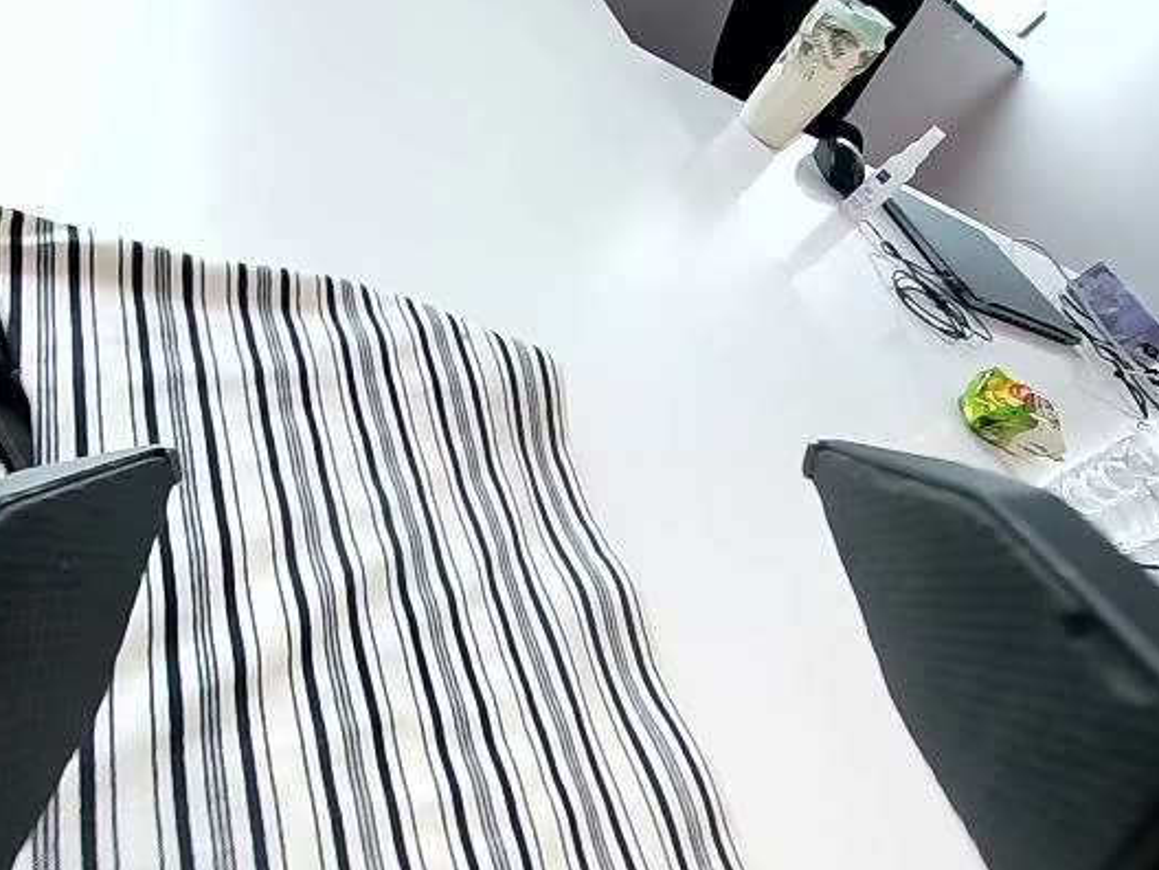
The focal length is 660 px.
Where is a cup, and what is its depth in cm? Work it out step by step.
Location: (813, 49)
Opposite edges: (786, 44), (837, 95)
Span in pixels = sqrt((837 - 786)**2 + (95 - 44)**2) = 72 px
Actual span ~ 8.4 cm
Depth = focal length * actual span / span in pixels = 660 * 8.4 / 72 = 77.0 cm
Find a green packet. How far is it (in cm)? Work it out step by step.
Location: (1004, 407)
Opposite edges: (998, 448), (1033, 390)
Span in pixels = sqrt((1033 - 998)**2 + (448 - 390)**2) = 68 px
Actual span ~ 6.0 cm
Depth = focal length * actual span / span in pixels = 660 * 6.0 / 68 = 58.2 cm
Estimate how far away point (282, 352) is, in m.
0.266
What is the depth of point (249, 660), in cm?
19.5
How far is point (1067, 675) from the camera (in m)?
0.054
